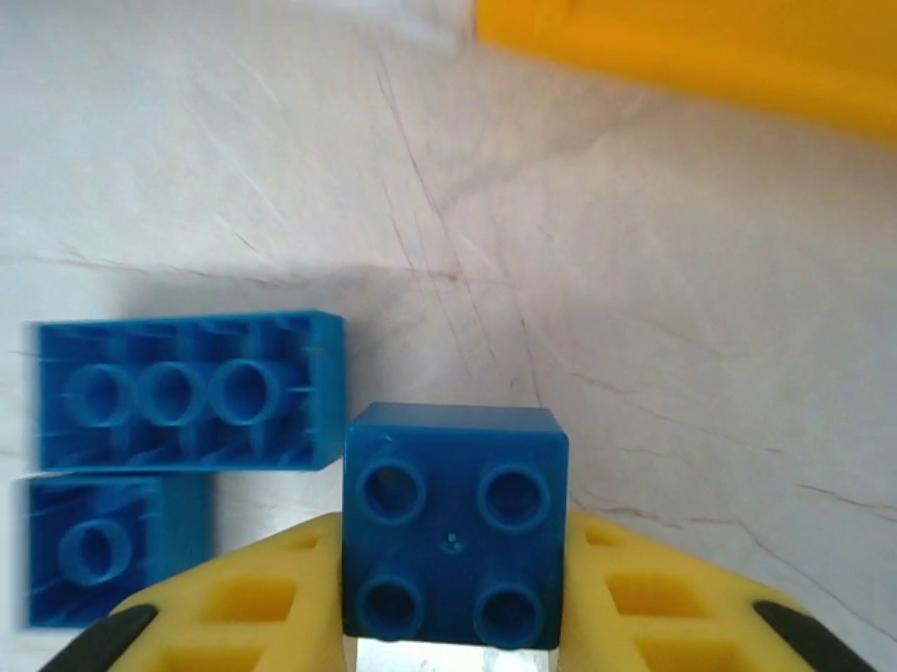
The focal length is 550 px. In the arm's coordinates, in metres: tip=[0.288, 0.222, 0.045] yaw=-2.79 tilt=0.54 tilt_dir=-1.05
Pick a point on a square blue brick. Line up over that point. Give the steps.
Square blue brick: at (457, 525)
Going straight down, the gripper lands at: (450, 545)
Gap right in the image ≈ 0.003 m
Gap up in the image ≈ 0.008 m
Image right, in the arm's axes = (cos(yaw), sin(yaw)) = (cos(-2.79), sin(-2.79)) = (-0.939, -0.344)
Image up, in the arm's axes = (-sin(yaw), cos(yaw)) = (0.344, -0.939)
Move = gap right × image right + gap up × image up = 0.003 × (-0.939, -0.344) + 0.008 × (0.344, -0.939) = (0.000, -0.009) m
New position = tip + move = (0.288, 0.222) + (0.000, -0.009) = (0.288, 0.213) m
Distance to move = √(0.000² + (-0.009)²) = 0.009 m
Lined up to begin with (within 0.02 m)? 0.009 < 0.02, so yes
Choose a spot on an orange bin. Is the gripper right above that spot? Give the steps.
Orange bin: at (701, 56)
Going straight down, the gripper lands at: (450, 545)
Gap right in the image ≈ 0.044 m
Gap up in the image ≈ 0.081 m
Image right, in the arm's axes = (cos(yaw), sin(yaw)) = (cos(-2.79), sin(-2.79)) = (-0.939, -0.344)
Image up, in the arm's axes = (-sin(yaw), cos(yaw)) = (0.344, -0.939)
Move = gap right × image right + gap up × image up = 0.044 × (-0.939, -0.344) + 0.081 × (0.344, -0.939) = (-0.013, -0.091) m
New position = tip + move = (0.288, 0.222) + (-0.013, -0.091) = (0.275, 0.131) m
Distance to move = √((-0.013)² + (-0.091)²) = 0.092 m
Lined up (within 0.02 m)? 0.092 ≥ 0.02, so no
